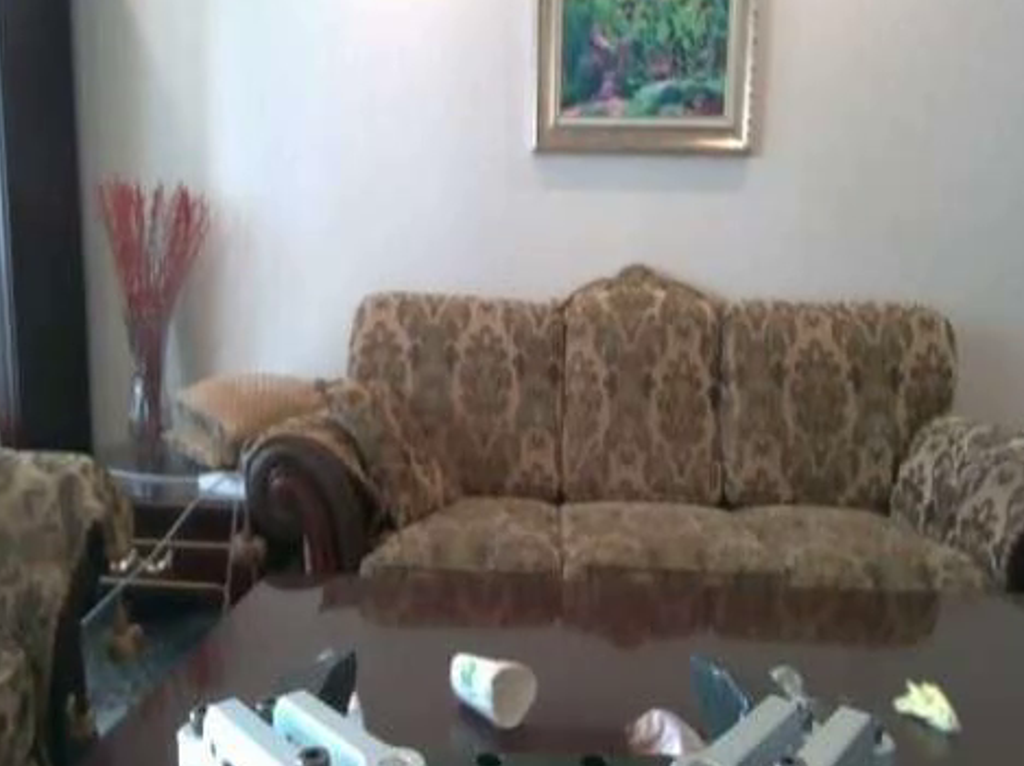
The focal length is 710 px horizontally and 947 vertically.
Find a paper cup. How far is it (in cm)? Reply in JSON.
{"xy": [492, 684], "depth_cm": 90.8}
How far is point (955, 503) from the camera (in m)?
1.948
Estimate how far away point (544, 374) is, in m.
2.432
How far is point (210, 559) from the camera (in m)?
2.026
